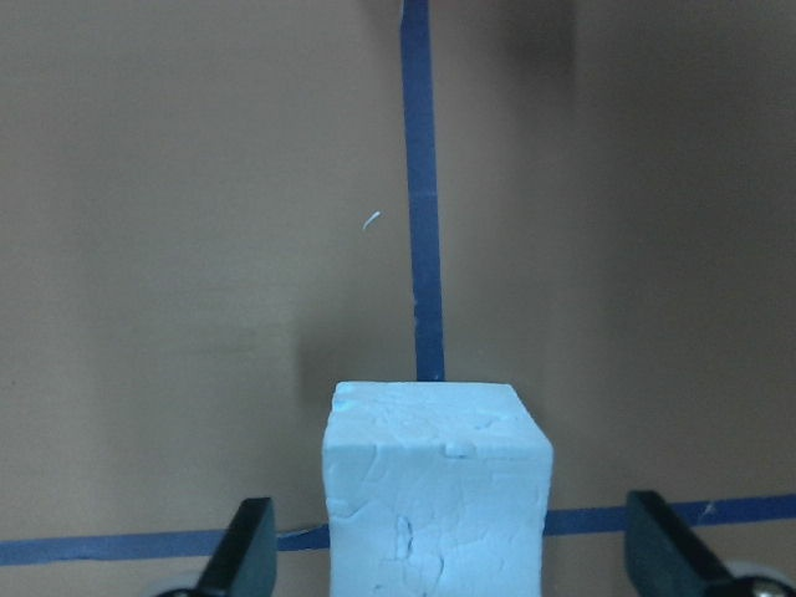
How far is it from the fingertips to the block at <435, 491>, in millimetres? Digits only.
17

